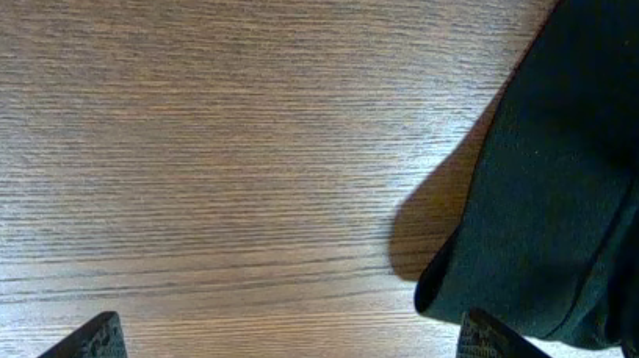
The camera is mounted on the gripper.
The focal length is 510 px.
Q1. left or right of the gripper, the black fabric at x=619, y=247?
A1. Right.

Q2. Teleop check — nudging the hand 43 mm forward, would it still be short of the black fabric? (yes/no)
A2. Yes.

